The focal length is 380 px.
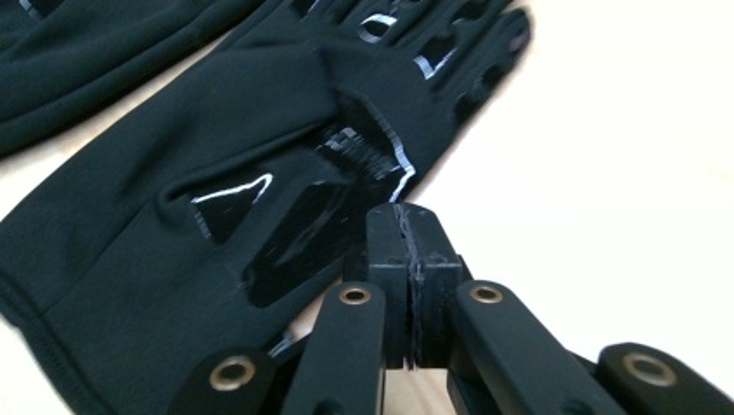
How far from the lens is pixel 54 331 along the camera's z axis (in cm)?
11.3

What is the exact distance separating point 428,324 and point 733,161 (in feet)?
0.52

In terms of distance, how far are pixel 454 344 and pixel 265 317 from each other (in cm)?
6.8

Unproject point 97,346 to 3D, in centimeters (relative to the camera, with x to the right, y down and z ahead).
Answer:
(-8.0, 4.1, 11.1)

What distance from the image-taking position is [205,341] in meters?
0.11

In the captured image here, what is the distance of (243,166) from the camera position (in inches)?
6.22

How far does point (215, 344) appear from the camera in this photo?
113mm

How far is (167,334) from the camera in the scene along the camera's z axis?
0.11 m

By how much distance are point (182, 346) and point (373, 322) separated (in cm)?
7.8

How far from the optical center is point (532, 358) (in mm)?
54

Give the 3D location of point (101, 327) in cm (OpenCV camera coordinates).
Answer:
(-8.2, 3.7, 11.5)

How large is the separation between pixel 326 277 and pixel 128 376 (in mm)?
63

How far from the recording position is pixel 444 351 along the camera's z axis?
0.254 ft

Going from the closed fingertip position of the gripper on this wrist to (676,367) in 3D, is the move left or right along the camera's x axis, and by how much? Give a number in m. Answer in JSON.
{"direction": "right", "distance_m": 0.036}

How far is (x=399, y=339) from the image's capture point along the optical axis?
0.257ft

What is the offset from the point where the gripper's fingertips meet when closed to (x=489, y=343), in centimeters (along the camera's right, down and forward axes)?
(1.0, 1.4, -5.5)

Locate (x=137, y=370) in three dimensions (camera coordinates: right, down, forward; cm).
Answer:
(-6.5, 4.7, 10.6)

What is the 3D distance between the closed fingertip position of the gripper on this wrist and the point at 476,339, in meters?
0.06

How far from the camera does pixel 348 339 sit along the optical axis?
0.06 m
